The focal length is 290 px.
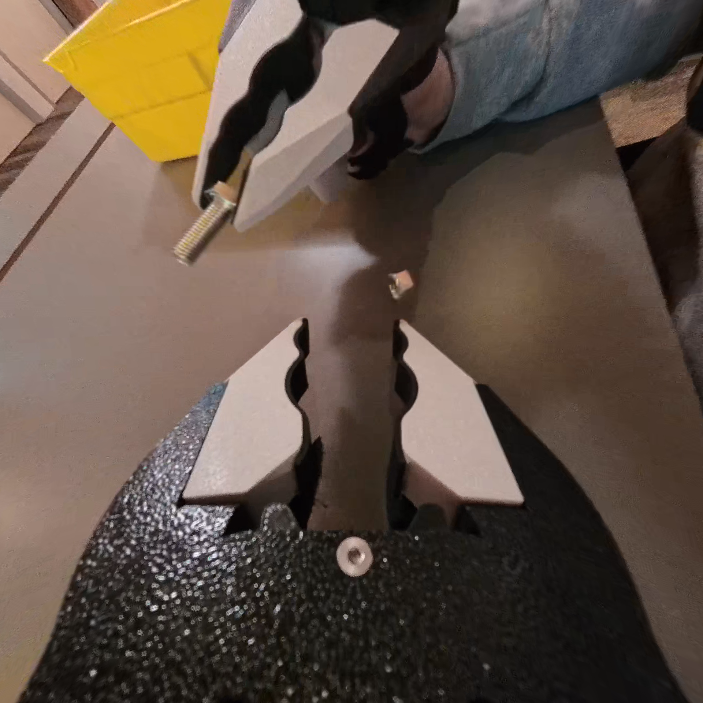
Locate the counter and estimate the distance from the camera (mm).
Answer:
(334, 259), 209 mm

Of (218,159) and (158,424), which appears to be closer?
(218,159)

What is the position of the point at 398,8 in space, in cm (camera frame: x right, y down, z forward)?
(2.0, -14.2, 12.2)

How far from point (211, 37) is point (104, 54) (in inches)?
4.00

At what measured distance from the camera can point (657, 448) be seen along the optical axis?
0.12 m

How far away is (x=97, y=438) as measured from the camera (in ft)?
0.65

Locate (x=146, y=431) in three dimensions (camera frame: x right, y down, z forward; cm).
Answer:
(-13.2, 5.2, 19.0)

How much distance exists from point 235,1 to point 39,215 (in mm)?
441

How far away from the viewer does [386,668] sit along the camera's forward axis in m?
0.04

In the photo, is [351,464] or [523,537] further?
[351,464]

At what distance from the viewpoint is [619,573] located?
2.02 inches

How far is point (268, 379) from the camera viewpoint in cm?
9.4

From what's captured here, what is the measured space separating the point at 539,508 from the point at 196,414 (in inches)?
3.36

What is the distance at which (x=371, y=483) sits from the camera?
0.461ft

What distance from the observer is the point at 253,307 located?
21.0cm

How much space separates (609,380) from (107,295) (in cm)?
36.8

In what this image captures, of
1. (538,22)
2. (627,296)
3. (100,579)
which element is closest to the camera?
(100,579)

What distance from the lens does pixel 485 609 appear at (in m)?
0.04
